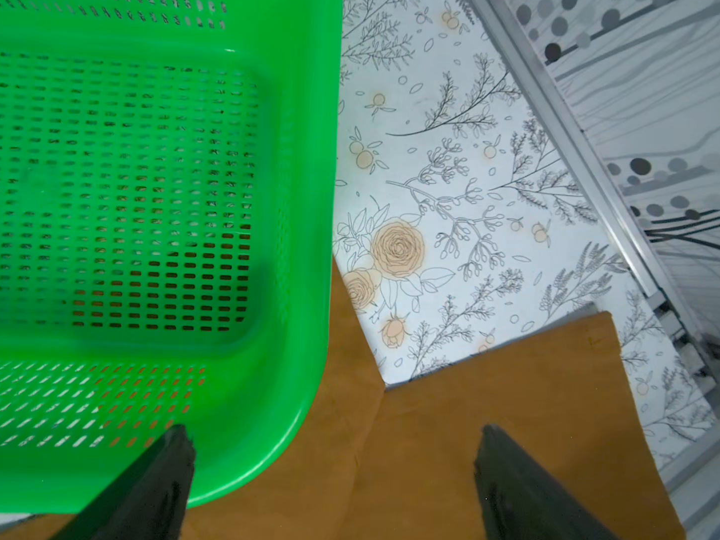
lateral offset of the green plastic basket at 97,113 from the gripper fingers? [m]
From here, 0.17 m left.

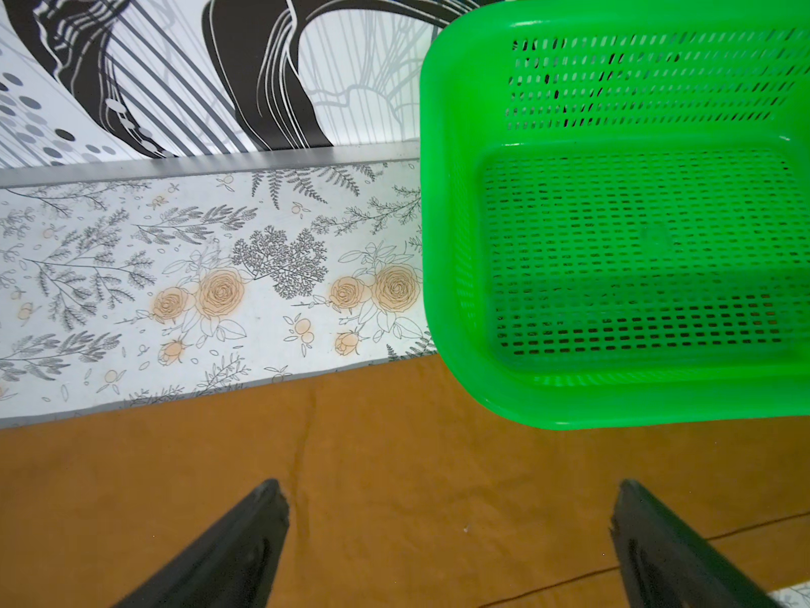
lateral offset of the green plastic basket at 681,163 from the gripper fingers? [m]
From here, 0.21 m right.

